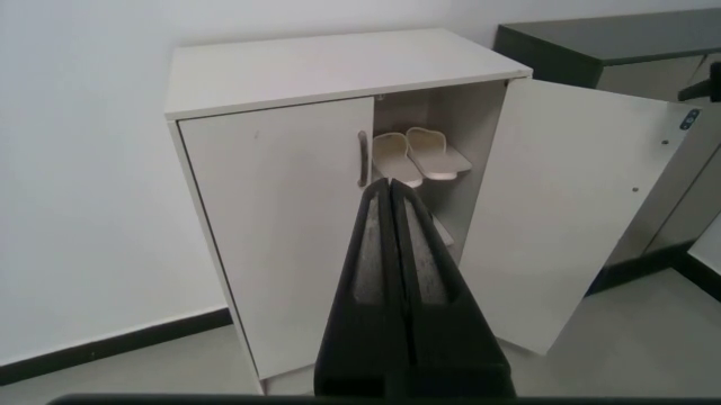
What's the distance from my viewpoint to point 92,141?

58.7 cm

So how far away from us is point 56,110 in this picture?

54.8 cm

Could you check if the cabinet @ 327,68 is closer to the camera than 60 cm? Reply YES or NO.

YES

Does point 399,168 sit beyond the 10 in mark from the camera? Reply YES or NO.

YES

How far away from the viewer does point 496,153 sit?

56.0 cm

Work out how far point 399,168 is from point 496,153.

15.2 cm

